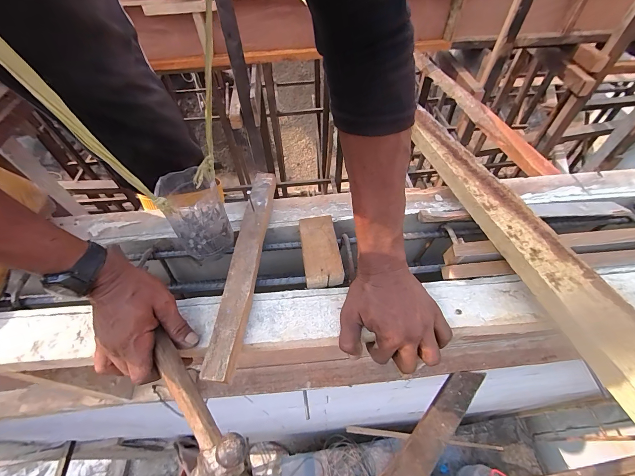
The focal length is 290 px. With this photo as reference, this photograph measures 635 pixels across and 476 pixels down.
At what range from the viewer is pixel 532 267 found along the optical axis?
0.328m

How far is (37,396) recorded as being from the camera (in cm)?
60.4

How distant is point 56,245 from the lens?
27.4 centimetres

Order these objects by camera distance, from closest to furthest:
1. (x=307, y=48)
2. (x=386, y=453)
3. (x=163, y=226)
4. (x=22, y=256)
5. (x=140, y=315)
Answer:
(x=22, y=256), (x=140, y=315), (x=163, y=226), (x=307, y=48), (x=386, y=453)

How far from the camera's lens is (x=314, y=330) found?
35.5cm

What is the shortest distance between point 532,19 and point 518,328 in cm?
177.2

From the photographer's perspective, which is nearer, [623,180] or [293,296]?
[293,296]

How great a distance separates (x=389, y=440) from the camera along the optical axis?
229.1cm

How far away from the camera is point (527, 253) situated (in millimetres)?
336

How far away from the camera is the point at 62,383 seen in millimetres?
450

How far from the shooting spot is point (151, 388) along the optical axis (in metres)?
0.615

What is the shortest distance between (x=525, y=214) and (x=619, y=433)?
2622 millimetres

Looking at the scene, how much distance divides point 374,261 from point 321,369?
432 mm

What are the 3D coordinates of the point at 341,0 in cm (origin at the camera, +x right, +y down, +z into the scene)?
(1.7, -16.7, 20.6)

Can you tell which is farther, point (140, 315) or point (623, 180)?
point (623, 180)

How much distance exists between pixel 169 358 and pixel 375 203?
278 millimetres

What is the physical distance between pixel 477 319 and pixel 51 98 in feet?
1.447

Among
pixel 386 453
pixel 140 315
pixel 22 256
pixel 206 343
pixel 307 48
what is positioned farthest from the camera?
pixel 386 453

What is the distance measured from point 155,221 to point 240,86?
103.8cm

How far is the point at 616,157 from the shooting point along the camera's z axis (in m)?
1.882

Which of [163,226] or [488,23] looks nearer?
[163,226]

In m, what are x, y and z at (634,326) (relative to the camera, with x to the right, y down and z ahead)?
(0.300, 0.084, 0.277)

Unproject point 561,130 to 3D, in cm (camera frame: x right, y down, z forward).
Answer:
(138.5, -61.2, 165.8)
